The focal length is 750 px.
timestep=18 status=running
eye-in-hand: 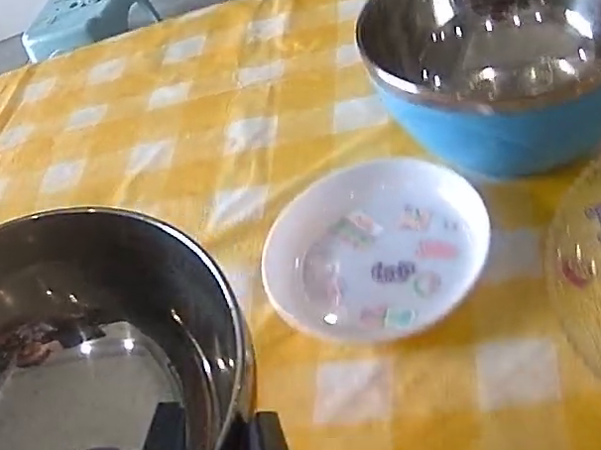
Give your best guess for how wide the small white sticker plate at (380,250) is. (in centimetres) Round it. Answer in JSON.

{"estimate_cm": 10}

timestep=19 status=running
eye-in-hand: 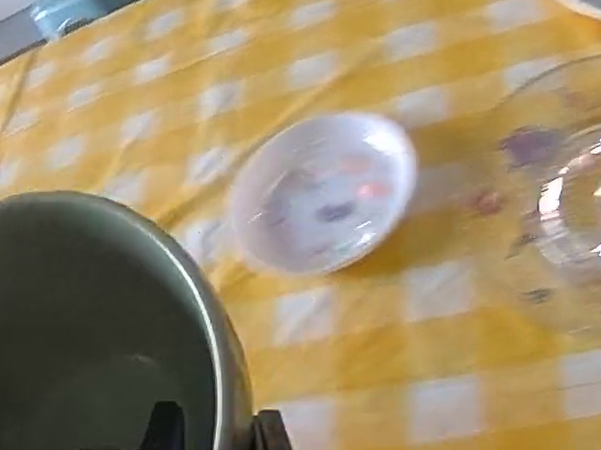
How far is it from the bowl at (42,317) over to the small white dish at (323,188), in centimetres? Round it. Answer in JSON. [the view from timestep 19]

{"estimate_cm": 23}

